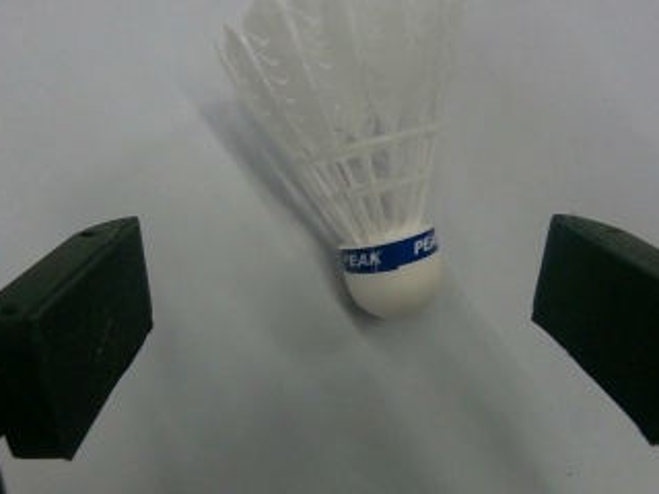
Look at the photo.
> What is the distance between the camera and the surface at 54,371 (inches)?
2.4
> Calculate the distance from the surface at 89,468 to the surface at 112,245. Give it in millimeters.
78
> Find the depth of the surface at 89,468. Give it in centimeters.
12.1
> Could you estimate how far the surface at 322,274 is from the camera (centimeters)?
13.5
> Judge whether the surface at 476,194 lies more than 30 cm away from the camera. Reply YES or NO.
NO
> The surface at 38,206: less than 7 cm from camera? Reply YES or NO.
NO
